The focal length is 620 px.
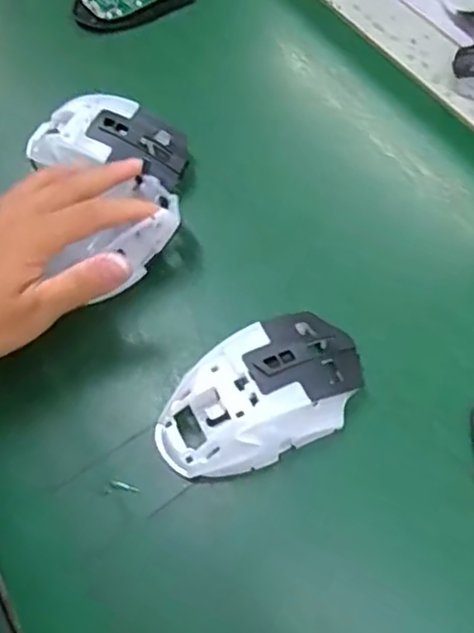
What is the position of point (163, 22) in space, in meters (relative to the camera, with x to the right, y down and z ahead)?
(-0.059, -0.240, 0.508)

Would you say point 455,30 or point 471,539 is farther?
point 455,30

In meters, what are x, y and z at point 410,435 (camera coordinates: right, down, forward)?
(0.094, 0.064, 0.327)

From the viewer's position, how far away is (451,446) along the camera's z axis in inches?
12.64

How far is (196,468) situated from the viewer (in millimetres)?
317

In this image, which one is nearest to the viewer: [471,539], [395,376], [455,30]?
[471,539]

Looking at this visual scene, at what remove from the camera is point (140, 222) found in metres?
0.354

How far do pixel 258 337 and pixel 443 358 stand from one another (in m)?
0.109

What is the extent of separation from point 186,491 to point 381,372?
124mm

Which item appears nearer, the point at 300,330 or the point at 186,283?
the point at 300,330

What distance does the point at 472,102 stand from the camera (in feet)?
1.449

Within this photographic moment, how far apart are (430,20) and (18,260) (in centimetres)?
37.6

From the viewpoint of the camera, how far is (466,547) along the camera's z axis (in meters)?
0.309

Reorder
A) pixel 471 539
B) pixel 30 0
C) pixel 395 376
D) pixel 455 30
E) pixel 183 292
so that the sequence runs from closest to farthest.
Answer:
pixel 471 539 < pixel 395 376 < pixel 183 292 < pixel 455 30 < pixel 30 0

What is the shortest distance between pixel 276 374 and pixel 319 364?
0.027m

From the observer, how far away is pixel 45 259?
1.064 feet

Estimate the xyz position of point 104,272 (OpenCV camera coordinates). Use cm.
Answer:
(-6.7, -2.3, 32.1)

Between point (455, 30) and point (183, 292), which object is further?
point (455, 30)

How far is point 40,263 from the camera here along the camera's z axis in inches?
12.70

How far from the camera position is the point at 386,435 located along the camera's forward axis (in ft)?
1.078

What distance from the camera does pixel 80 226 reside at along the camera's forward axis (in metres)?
0.335

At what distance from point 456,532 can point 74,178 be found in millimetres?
280

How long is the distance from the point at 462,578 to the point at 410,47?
0.382 meters
